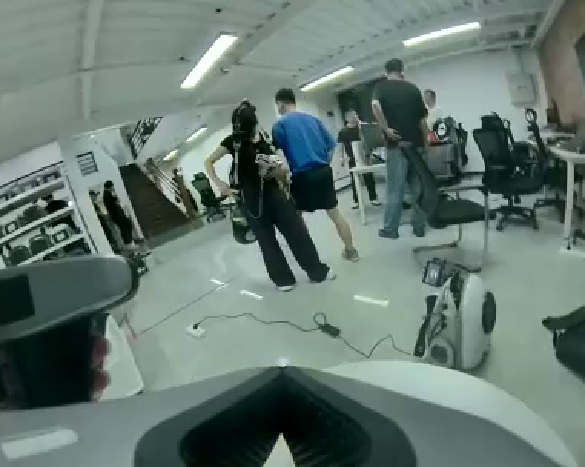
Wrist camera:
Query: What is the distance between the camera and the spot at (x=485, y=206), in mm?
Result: 1296 millimeters
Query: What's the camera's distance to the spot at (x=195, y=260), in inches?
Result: 126.5 inches
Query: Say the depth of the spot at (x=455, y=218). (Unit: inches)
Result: 53.7 inches
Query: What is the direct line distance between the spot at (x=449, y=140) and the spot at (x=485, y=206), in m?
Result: 1.422 meters
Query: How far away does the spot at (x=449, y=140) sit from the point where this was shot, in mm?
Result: 2301 millimeters
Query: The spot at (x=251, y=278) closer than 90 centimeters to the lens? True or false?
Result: false
